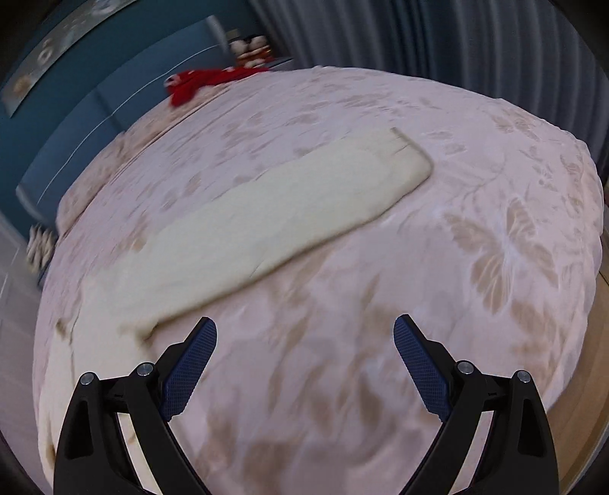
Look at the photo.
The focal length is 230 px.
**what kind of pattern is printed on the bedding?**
butterflies and leafy plants

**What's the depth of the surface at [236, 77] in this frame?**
104.5 centimeters

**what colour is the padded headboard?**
the headboard is blue.

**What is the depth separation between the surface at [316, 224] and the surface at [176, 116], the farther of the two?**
73.6 centimeters

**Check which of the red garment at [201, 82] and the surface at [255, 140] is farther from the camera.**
The red garment at [201, 82]

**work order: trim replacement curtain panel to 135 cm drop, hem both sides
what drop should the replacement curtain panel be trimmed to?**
135 cm

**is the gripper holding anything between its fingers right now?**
no, it's empty

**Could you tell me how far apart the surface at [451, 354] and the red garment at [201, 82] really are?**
155.6 centimeters

